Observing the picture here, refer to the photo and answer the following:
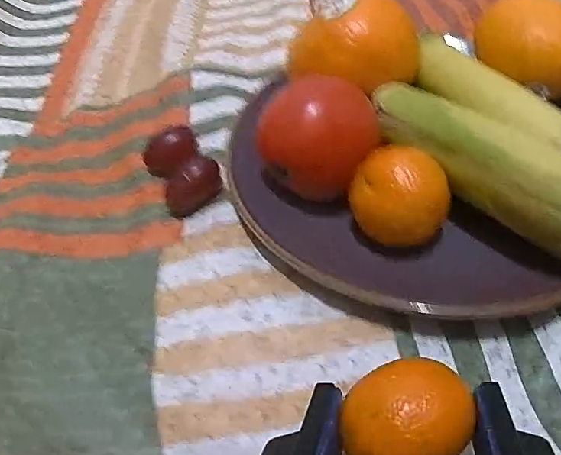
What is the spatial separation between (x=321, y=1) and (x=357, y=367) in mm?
268

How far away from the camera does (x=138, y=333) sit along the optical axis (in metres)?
0.165

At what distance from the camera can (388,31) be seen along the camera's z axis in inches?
7.53

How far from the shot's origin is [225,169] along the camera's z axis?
0.201 metres

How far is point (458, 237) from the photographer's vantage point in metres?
0.178

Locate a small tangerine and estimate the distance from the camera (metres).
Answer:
(406, 421), 0.094 metres

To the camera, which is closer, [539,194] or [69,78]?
[539,194]

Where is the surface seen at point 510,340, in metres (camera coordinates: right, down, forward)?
(0.081, 0.040, 0.149)

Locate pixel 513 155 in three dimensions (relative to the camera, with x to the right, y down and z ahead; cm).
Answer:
(8.0, -2.7, 14.9)

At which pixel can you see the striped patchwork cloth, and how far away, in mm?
(50, 336), 164 mm

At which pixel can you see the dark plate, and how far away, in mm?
[454, 266], 166 mm

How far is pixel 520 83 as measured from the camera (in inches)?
8.00

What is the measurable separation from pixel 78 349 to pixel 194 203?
0.077m

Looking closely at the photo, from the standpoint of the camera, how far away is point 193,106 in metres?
0.244

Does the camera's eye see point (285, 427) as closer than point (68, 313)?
Yes

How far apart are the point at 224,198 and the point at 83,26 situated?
0.239 meters

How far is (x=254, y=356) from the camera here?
155mm

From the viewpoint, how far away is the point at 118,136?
9.72 inches

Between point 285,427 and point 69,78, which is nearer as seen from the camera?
point 285,427

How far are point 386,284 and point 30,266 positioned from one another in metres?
0.152
